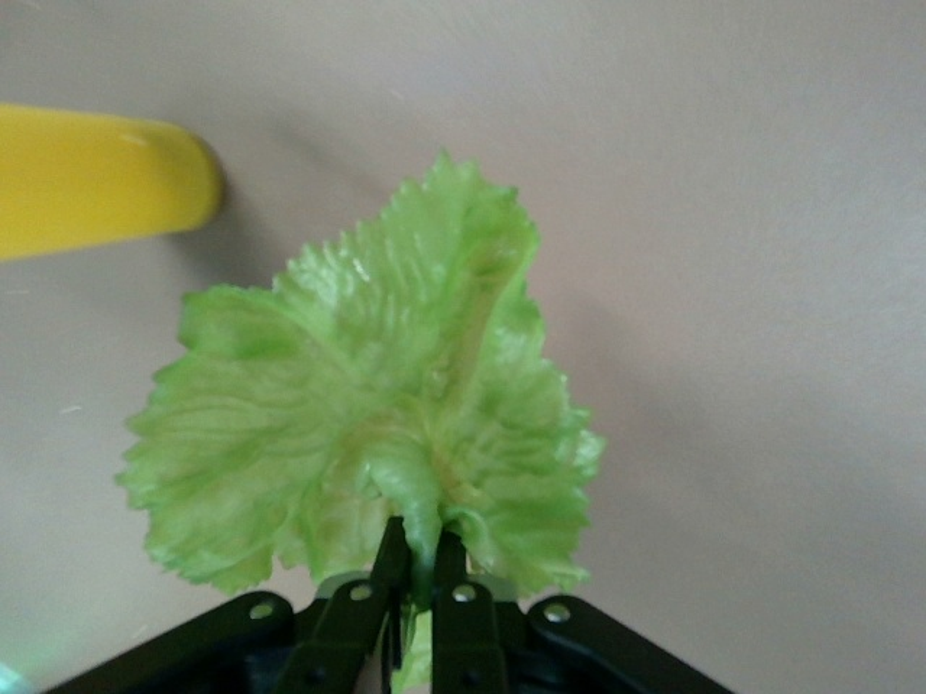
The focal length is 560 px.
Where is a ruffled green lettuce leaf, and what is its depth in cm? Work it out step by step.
Pixel: (375, 405)
Opposite edges: (157, 375), (565, 377)
Size in pixels = sqrt((565 - 157)^2 + (377 - 375)^2) = 408 px
Real size ≈ 10.4 cm
Depth = focal length * real size / size in pixels = 560 * 10.4 / 408 = 14.3 cm
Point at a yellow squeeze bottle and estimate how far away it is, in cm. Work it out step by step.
Pixel: (88, 182)
Opposite edges: (112, 116), (112, 242)
Size in pixels = 242 - 116 = 126 px
Real size ≈ 4.6 cm
Depth = focal length * real size / size in pixels = 560 * 4.6 / 126 = 20.4 cm
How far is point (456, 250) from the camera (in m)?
0.147
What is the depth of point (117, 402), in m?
0.301
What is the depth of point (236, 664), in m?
0.100
